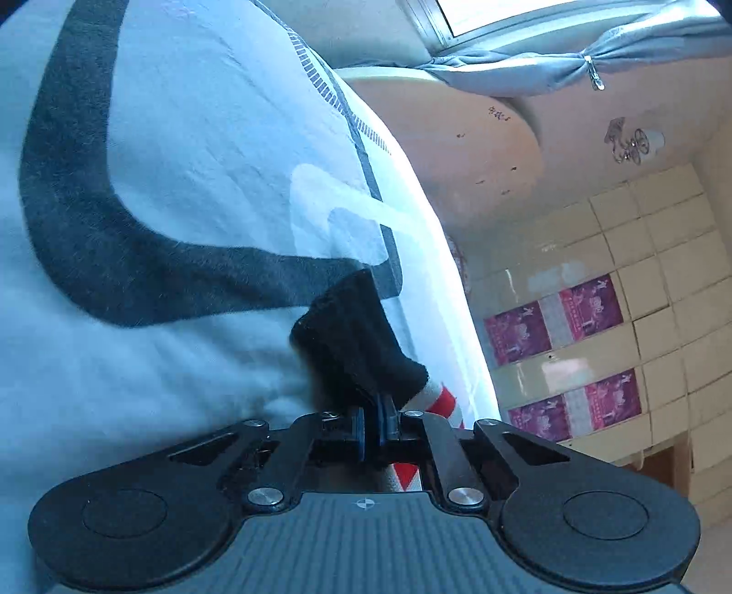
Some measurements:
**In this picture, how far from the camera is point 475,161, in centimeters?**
113.3

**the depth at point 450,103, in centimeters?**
74.7

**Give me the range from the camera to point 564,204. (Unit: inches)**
85.7

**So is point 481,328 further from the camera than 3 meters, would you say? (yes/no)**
No.

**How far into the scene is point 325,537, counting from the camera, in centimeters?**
5.4

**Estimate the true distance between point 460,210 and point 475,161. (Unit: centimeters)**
50.6

